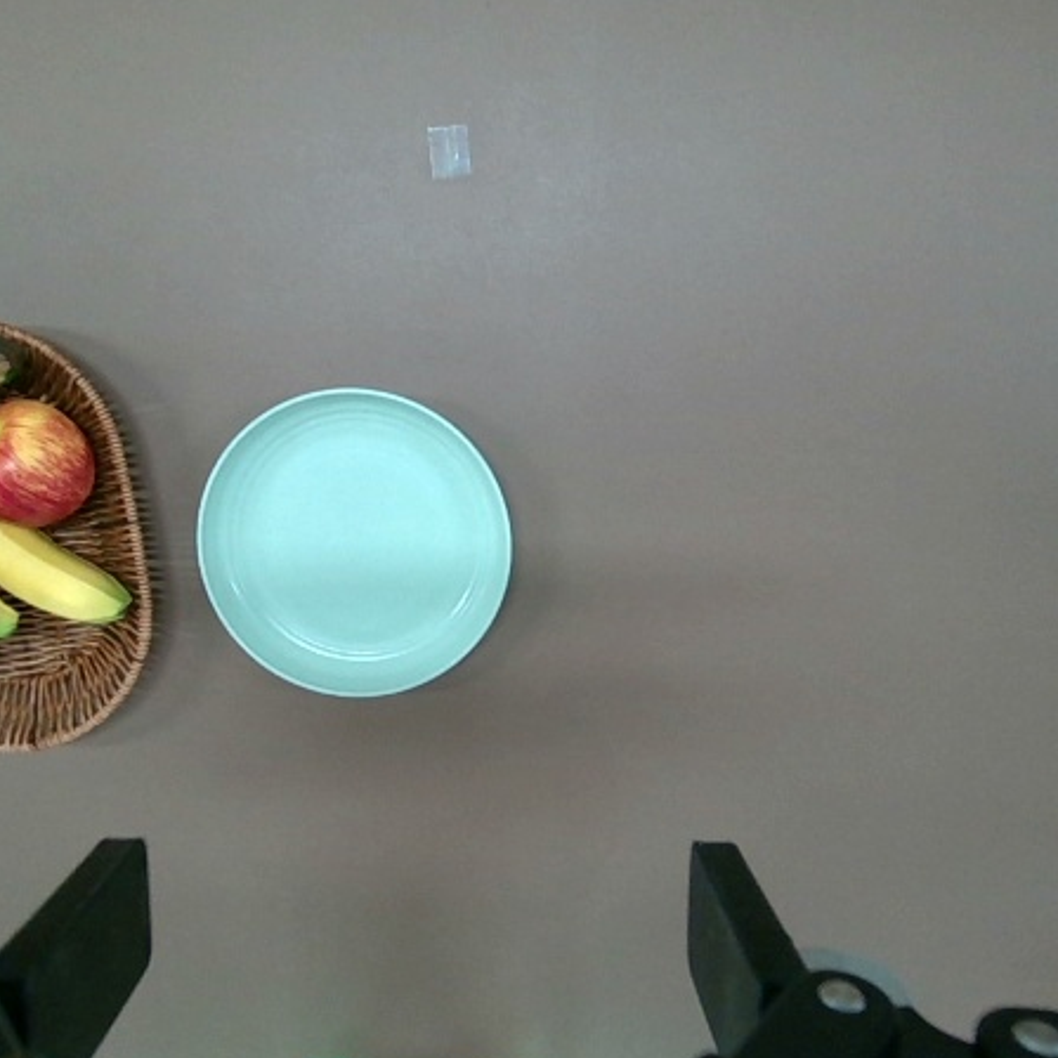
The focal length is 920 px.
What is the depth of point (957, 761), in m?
0.617
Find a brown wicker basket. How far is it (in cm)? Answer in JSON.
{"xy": [60, 676], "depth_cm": 61.3}
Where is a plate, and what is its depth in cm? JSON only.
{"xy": [355, 516], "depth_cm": 59.1}
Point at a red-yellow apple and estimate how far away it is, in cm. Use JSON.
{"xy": [24, 459], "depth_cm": 52.3}
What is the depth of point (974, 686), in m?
0.607
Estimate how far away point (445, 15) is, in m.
0.541
